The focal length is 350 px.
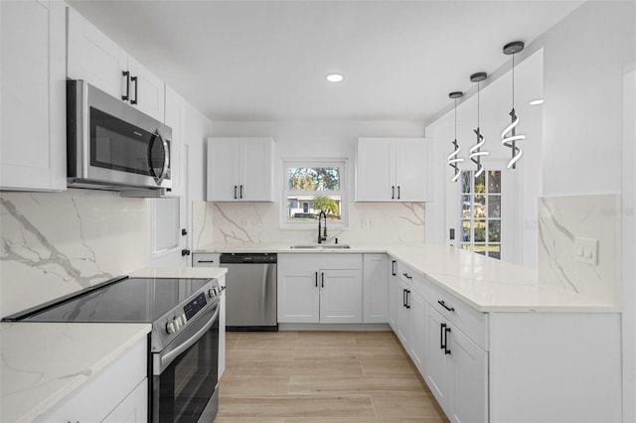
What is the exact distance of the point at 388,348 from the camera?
337cm

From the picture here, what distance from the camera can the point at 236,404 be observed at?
2.41m

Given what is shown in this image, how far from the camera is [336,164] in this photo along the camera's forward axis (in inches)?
176

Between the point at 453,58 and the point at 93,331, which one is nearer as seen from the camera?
the point at 93,331

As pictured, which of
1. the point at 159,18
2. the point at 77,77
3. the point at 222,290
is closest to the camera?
the point at 77,77

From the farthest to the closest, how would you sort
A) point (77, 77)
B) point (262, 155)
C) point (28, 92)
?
point (262, 155) > point (77, 77) > point (28, 92)

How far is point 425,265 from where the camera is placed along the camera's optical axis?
2.71 m

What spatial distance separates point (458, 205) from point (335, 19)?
10.1 ft

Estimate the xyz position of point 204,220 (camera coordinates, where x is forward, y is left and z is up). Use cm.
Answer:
(405, 130, -11)

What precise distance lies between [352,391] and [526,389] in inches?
50.3

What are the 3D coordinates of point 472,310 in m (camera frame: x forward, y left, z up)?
(1.76, -0.77, -0.49)

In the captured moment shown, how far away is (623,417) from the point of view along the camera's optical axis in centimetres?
162

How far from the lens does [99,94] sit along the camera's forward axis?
1516 mm

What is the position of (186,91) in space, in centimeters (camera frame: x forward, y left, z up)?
(323, 120, 109)

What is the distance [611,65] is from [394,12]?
106 cm

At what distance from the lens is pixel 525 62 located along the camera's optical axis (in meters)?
2.39

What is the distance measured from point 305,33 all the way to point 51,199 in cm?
164

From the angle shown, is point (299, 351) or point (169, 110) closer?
point (169, 110)

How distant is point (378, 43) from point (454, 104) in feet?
5.10

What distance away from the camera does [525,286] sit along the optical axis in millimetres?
2033

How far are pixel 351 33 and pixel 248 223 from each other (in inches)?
108

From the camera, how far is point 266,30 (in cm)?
210

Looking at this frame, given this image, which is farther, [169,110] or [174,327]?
[169,110]
